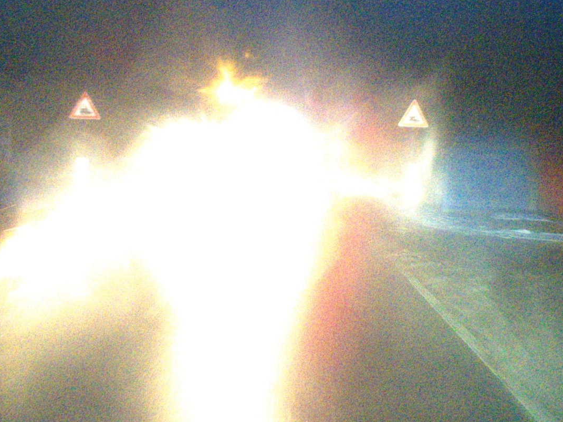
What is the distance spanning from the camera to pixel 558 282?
1185 cm

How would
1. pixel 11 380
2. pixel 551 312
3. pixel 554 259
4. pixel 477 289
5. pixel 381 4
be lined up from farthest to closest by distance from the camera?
pixel 381 4 → pixel 554 259 → pixel 477 289 → pixel 551 312 → pixel 11 380

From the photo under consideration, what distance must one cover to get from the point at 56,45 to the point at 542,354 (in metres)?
19.9

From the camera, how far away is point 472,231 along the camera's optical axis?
63.8 feet

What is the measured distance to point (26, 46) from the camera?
23841 millimetres

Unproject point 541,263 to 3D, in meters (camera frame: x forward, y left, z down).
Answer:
(14.16, -4.38, 0.84)

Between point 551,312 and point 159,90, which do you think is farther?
point 159,90

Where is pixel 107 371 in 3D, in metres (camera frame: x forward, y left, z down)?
(6.45, 1.29, 1.14)

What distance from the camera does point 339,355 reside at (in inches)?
280

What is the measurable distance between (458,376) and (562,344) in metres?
1.52

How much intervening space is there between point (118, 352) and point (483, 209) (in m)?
18.6

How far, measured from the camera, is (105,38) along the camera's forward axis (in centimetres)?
2415

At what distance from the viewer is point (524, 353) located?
695cm

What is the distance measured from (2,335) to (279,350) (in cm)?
226

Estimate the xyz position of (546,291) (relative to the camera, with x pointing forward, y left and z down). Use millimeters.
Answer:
(10595, -3343, 969)

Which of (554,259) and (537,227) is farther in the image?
(537,227)

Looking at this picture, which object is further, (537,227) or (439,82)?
(439,82)

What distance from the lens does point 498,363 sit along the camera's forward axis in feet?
22.0

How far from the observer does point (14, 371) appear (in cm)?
644

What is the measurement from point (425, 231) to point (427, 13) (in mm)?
5963

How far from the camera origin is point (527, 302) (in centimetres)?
996

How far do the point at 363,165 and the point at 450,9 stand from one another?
16.0 feet

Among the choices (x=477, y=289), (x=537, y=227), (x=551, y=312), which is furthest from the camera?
(x=537, y=227)
